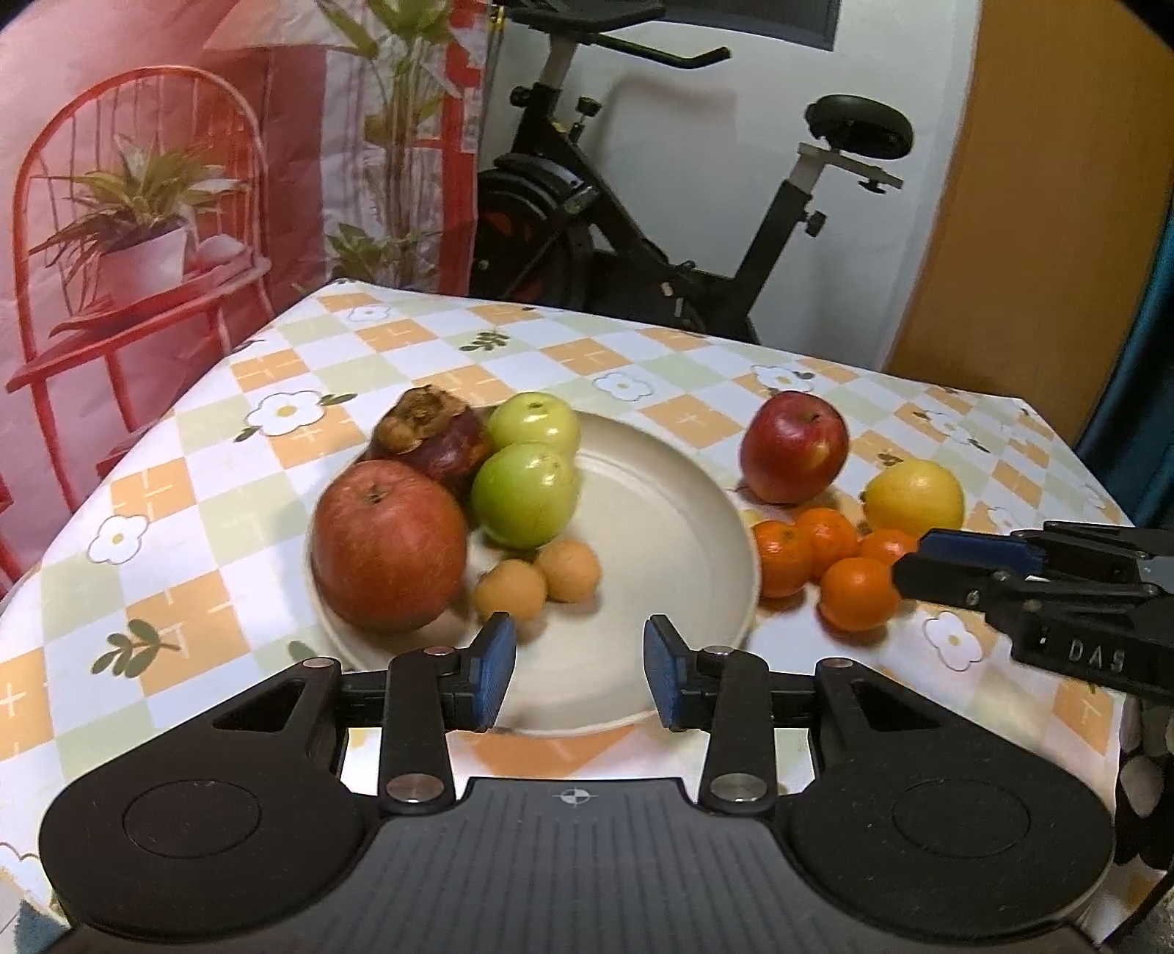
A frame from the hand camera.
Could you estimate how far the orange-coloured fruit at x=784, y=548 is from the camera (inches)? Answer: ~9.4 inches.
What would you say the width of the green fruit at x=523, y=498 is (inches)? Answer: ~1.7 inches.
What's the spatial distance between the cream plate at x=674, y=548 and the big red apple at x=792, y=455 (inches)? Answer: ~3.2 inches.
